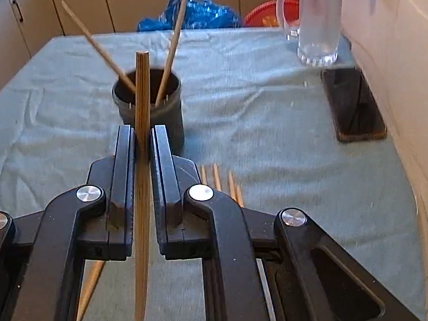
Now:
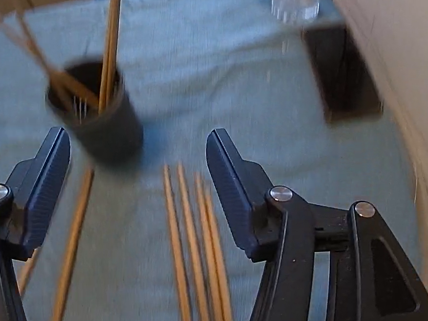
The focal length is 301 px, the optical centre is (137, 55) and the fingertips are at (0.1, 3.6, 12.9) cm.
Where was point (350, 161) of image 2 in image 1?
[358, 172]
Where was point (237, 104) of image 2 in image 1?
[265, 123]
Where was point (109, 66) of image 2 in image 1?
[167, 74]
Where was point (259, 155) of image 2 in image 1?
[282, 162]
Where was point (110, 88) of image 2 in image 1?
[165, 94]
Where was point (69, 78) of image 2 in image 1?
[130, 81]
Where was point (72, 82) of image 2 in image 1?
[132, 85]
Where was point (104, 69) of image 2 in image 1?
[164, 75]
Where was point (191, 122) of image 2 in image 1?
[226, 133]
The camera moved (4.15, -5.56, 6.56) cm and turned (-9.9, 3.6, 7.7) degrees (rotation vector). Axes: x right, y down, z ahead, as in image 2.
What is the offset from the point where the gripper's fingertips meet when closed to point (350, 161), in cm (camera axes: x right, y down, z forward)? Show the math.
Match in image 1: (358, 172)
Lens distortion: significant, but it mostly cancels in the depth
Corrected for the turn = (358, 172) rotated by (9.9, -3.6, -7.7) degrees = (331, 86)
Parallax in y = 86 - 161 = -75 px
Pixels from centre = 86 - 55 = 31 px
Depth = (focal length · move down - pixels from centre · move ahead) / parallax = (301 · (-5.56) - 31 · 6.56) / (-75) = (-1673.56 - 203.36) / (-75) = -1876.92 / (-75) = 25.0 cm
Right of the camera ≈ 23.1 cm
Down from the camera ≈ 11.4 cm
From the fingertips = (right, down, depth) - fingertips = (23.1, 11.4, 25.0) - (0.1, 3.6, 12.9) = (23.0, 7.8, 12.1) cm
If I closed now, would that point be between the fingertips? no
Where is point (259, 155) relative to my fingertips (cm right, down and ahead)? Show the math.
Match in image 1: (282, 162)
Lens distortion: significant, but it mostly cancels in the depth
Corrected for the turn = (282, 162) rotated by (9.9, -3.6, -7.7) degrees = (263, 87)
Parallax in y = 87 - 155 = -68 px
Pixels from centre = 87 - 55 = 32 px
Depth = (focal length · move down - pixels from centre · move ahead) / parallax = (301 · (-5.56) - 32 · 6.56) / (-68) = (-1673.56 - 209.92) / (-68) = -1883.48 / (-68) = 27.7 cm
Right of the camera ≈ 12.5 cm
Down from the camera ≈ 10.2 cm
From the fingertips = (right, down, depth) - fingertips = (12.5, 10.2, 27.7) - (0.1, 3.6, 12.9) = (12.4, 6.6, 14.8) cm
If I closed now, would that point be between the fingertips? no
